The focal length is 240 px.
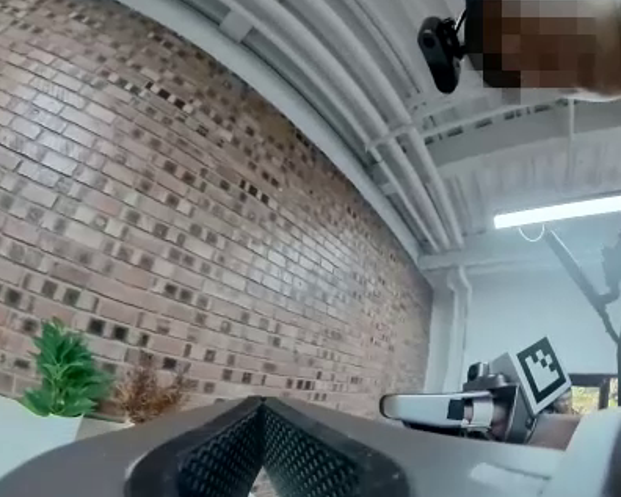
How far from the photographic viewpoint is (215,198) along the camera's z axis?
884 mm

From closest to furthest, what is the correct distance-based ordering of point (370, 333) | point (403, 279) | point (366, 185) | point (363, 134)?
1. point (363, 134)
2. point (370, 333)
3. point (366, 185)
4. point (403, 279)

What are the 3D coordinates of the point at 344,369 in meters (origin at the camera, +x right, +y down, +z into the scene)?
(0.234, 0.742, 1.374)

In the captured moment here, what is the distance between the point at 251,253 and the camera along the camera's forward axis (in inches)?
38.33

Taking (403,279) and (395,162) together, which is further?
(403,279)

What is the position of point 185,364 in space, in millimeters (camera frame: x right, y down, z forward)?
(-418, 394, 668)

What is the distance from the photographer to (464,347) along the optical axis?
2570mm

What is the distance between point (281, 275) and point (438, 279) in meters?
2.776

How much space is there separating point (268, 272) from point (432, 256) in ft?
7.684

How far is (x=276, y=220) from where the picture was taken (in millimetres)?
1119

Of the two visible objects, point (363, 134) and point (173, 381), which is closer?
point (173, 381)

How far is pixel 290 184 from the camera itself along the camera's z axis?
4.077 ft

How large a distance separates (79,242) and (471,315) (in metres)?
3.595

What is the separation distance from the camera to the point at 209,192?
2.842 ft

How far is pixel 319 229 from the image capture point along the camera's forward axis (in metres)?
1.359

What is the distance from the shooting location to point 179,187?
2.535 ft

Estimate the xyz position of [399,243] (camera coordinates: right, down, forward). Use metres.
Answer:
(0.874, -0.058, 2.371)

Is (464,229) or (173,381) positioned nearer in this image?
(173,381)

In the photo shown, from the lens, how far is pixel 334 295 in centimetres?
138.3

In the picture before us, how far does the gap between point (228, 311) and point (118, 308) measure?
39.8 cm

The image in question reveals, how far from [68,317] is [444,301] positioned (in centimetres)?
382.8

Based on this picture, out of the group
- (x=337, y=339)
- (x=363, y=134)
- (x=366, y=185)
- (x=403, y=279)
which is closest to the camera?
(x=337, y=339)

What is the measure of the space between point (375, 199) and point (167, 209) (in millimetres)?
1683
